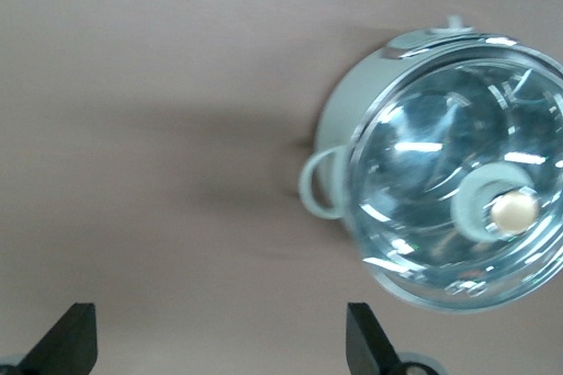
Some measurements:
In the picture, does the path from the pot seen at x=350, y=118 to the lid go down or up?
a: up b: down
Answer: b
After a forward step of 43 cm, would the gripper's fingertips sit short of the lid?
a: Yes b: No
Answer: b
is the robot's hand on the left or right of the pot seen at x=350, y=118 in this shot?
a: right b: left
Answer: b
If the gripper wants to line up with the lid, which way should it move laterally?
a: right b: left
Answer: a
